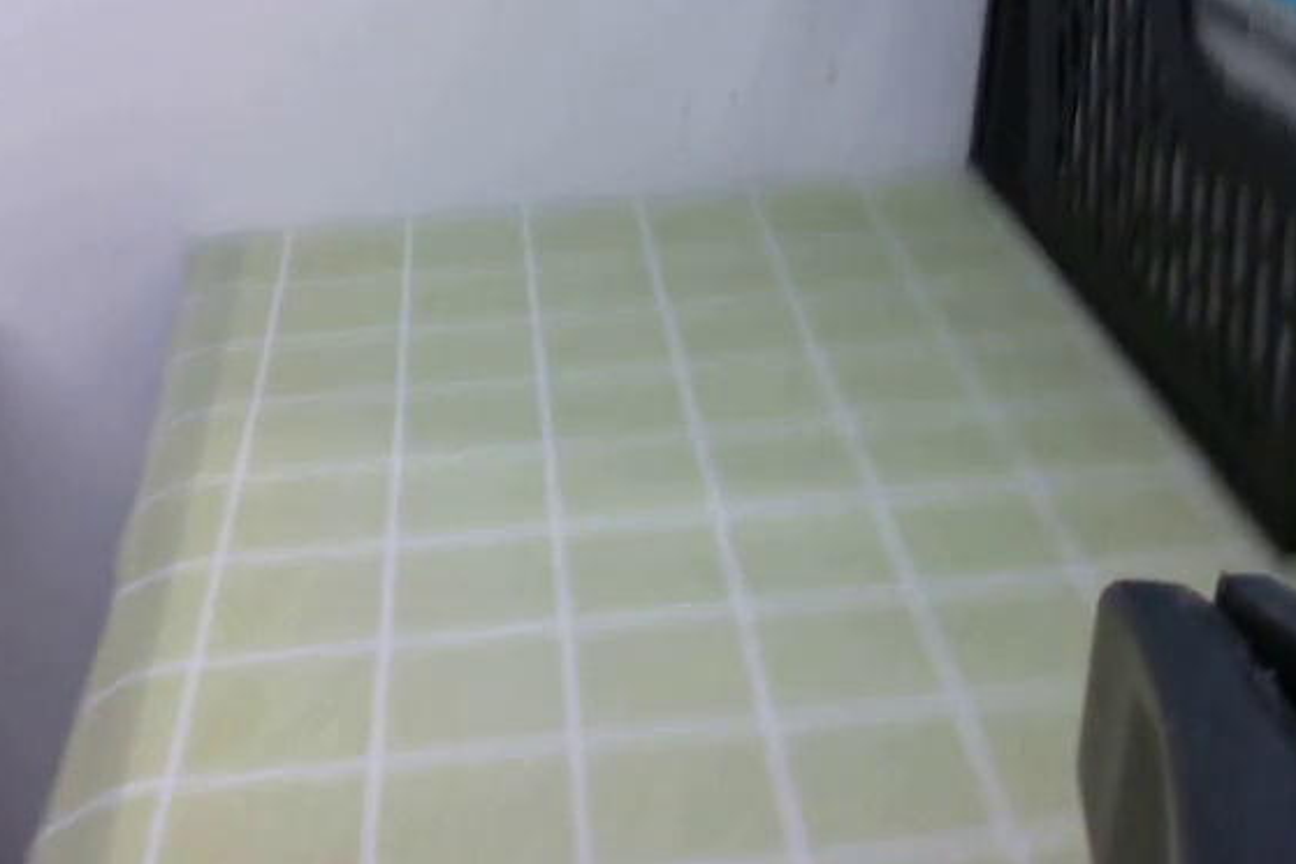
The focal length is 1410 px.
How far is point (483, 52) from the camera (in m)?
0.584
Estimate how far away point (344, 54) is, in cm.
57.4
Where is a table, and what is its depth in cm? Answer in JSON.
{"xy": [608, 522], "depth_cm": 42.5}
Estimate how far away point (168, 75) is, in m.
0.565
